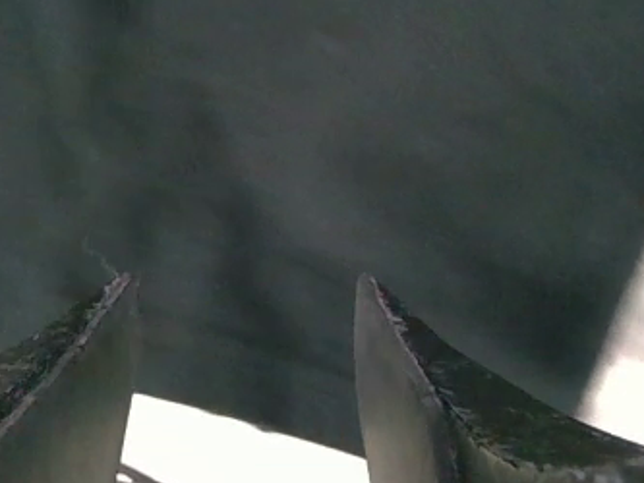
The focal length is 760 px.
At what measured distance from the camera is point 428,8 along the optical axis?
0.188m

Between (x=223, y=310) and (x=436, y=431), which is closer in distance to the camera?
(x=436, y=431)

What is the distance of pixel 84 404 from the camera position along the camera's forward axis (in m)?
0.107

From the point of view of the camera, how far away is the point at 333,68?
0.653 feet

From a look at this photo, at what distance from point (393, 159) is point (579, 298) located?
2.35 inches

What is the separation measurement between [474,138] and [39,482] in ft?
0.459

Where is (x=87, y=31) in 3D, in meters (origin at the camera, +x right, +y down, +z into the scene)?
(-0.068, -0.061, 0.214)

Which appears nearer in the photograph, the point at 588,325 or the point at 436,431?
the point at 436,431

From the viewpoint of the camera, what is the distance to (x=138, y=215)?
230 millimetres

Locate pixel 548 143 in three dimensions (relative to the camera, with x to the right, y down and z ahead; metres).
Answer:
(0.056, -0.024, 0.191)

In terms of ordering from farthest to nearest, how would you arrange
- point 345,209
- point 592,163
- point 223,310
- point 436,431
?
point 223,310
point 345,209
point 592,163
point 436,431

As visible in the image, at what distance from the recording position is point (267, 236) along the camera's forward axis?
0.723 ft

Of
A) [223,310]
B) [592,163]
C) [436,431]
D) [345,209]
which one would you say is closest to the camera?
[436,431]

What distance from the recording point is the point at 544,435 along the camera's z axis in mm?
77

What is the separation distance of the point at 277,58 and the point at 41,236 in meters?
0.101

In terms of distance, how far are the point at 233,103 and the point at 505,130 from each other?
0.241 feet

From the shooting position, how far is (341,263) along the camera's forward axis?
21.7 cm

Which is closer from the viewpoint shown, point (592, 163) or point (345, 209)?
point (592, 163)

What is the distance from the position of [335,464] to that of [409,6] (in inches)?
5.45

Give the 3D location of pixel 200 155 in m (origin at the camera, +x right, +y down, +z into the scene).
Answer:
(-0.035, -0.025, 0.218)

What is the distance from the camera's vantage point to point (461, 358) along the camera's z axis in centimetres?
10.5

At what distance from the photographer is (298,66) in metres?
0.201
